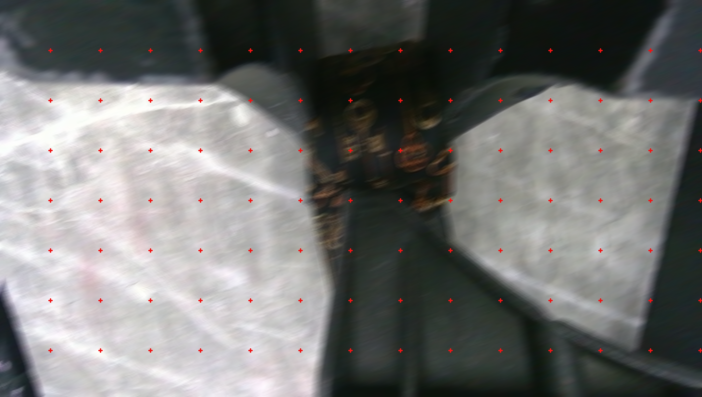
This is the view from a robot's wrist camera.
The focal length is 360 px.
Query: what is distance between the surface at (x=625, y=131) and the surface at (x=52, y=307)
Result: approx. 0.288 metres
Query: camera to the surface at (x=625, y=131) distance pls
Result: approx. 0.149 metres
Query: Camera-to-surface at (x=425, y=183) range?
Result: approx. 0.117 metres
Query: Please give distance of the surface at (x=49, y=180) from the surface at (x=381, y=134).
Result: approx. 0.161 metres
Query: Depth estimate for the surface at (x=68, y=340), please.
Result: approx. 0.191 metres
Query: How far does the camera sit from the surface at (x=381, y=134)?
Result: approx. 0.108 metres
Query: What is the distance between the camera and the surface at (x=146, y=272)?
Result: approx. 0.177 metres
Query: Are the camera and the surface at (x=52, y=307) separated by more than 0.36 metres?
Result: no
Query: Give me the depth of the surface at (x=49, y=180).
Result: approx. 0.165 metres
